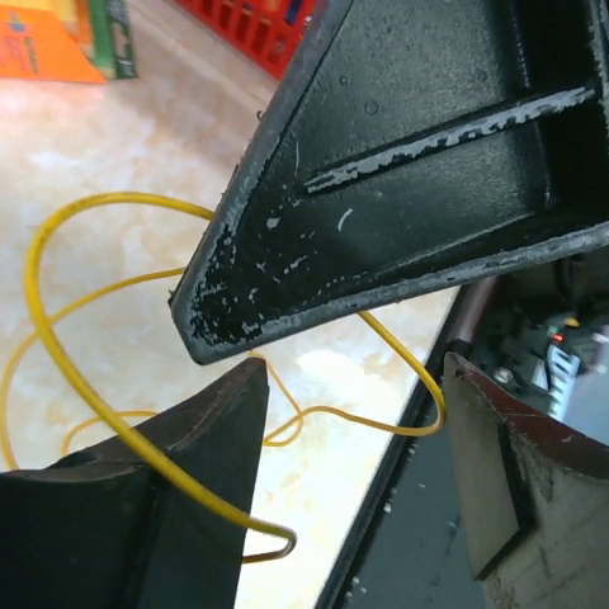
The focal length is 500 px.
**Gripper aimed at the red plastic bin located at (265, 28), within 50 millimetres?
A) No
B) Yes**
A)

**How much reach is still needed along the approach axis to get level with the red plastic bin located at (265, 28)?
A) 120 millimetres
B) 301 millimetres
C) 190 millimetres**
B)

